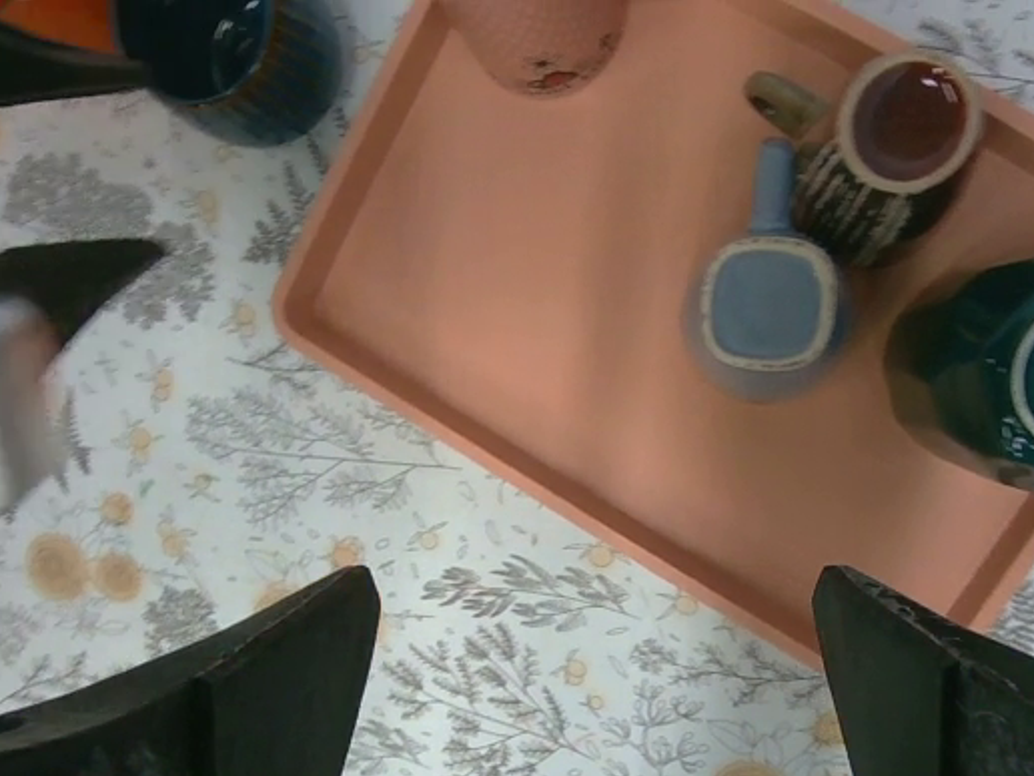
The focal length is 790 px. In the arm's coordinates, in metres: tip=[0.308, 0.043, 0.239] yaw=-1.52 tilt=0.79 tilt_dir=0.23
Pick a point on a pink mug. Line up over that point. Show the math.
Pink mug: at (544, 47)
Where the gripper would land: (681, 484)
Offset right in the picture: about -0.047 m
Offset up in the picture: about 0.171 m
Picture right, in the arm's axes = (cos(yaw), sin(yaw)) = (cos(-1.52), sin(-1.52)) = (0.051, -0.999)
Picture up, in the arm's axes = (-sin(yaw), cos(yaw)) = (0.999, 0.051)
Move = offset right * picture right + offset up * picture up = -0.047 * (0.051, -0.999) + 0.171 * (0.999, 0.051) = (0.168, 0.056) m
Goal = tip + move = (0.308, 0.043) + (0.168, 0.056) = (0.476, 0.099) m
Length of the move = sqrt(0.168^2 + 0.056^2) = 0.177 m
Lined up before the move (within 0.02 m)? 0.177 >= 0.02, so no
